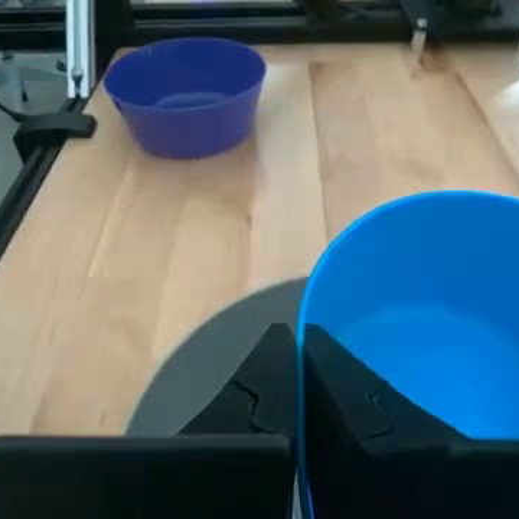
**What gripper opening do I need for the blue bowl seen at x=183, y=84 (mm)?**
108 mm

